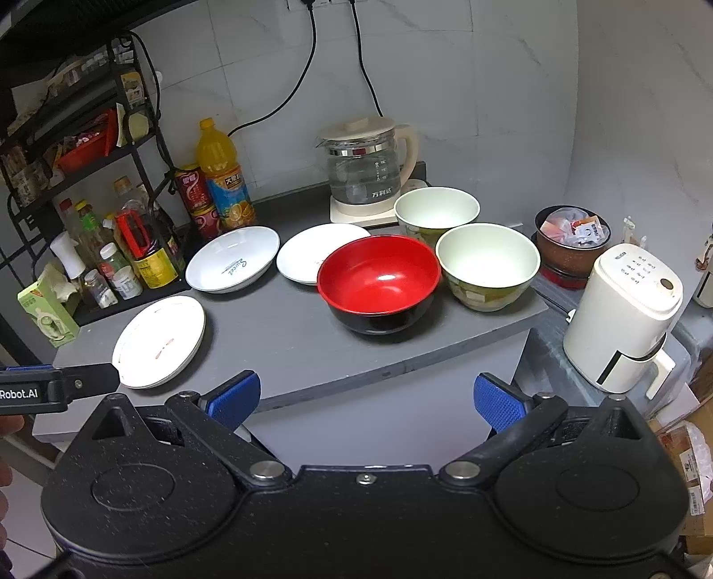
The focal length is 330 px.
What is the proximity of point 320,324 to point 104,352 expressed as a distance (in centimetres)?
45.7

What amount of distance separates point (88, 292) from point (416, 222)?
28.79 inches

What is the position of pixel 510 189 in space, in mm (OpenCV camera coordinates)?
(442, -327, 897)

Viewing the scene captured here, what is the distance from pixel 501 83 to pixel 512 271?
569 mm

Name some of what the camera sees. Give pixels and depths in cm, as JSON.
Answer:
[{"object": "white appliance", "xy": [624, 321], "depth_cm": 44.3}]

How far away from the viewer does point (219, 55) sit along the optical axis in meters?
0.491

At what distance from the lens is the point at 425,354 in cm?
41.8

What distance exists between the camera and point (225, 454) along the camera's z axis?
0.059 meters

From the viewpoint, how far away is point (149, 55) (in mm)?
428

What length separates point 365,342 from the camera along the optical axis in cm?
44.3

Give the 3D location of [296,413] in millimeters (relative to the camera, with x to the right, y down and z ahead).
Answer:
(-100, 169, 446)

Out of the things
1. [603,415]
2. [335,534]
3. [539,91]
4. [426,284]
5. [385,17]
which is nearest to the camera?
[335,534]

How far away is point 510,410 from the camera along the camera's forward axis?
98 mm

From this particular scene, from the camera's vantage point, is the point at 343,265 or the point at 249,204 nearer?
the point at 343,265

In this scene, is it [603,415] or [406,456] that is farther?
[406,456]

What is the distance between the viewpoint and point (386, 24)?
0.531m

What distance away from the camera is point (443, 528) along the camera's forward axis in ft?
0.136

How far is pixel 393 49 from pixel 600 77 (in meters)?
0.613
